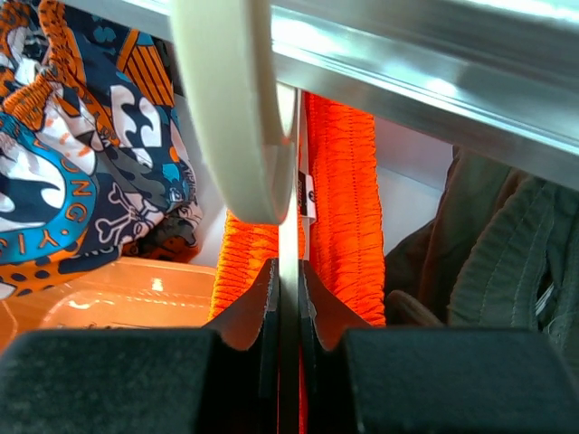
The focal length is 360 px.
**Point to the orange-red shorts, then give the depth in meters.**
(348, 190), 0.18 m

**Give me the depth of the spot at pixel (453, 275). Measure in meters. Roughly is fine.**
Approx. 0.27 m.

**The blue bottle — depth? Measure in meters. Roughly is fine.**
This photo doesn't show any blue bottle.

